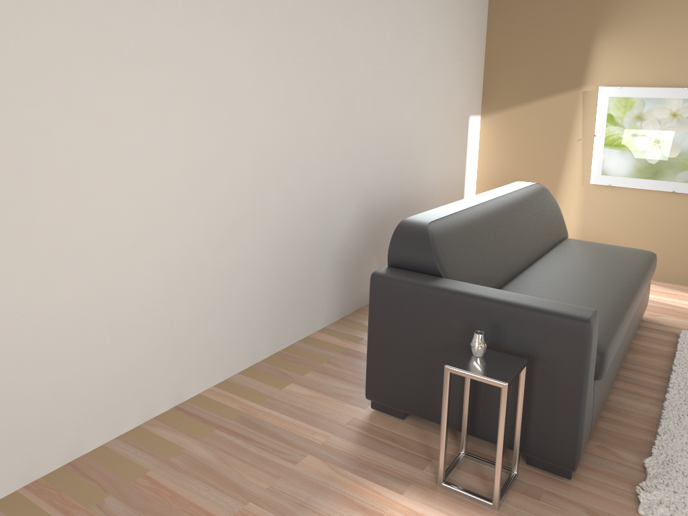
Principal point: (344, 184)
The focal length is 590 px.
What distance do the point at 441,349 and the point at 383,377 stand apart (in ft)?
1.07

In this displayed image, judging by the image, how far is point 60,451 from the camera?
220 cm

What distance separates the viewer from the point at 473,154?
5454 millimetres

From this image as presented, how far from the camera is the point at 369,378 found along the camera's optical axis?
8.60 ft

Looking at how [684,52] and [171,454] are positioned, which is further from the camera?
[684,52]

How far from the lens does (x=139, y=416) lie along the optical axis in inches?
98.1

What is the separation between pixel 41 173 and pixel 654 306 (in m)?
4.03

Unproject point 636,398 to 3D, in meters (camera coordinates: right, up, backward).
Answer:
(1.42, -1.04, -2.88)

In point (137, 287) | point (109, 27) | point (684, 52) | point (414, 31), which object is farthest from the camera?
point (684, 52)

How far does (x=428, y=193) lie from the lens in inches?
186

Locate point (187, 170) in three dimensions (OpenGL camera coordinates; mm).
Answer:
(-681, 63, -2566)

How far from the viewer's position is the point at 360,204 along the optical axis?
384cm

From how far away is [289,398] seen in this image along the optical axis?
2764mm

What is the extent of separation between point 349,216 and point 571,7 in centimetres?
283

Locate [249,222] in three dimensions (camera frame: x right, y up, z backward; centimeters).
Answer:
(-47, -19, -294)

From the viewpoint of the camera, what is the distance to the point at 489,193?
11.9 feet

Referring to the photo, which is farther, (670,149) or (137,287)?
(670,149)

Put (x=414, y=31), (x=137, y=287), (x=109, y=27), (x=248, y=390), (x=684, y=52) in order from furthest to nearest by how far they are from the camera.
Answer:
(x=684, y=52) > (x=414, y=31) > (x=248, y=390) > (x=137, y=287) > (x=109, y=27)

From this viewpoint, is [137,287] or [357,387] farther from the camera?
[357,387]

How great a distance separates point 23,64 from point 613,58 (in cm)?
442

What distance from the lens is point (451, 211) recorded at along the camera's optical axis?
3012 mm

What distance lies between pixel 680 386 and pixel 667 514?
1.08 m

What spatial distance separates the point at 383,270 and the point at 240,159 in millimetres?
868
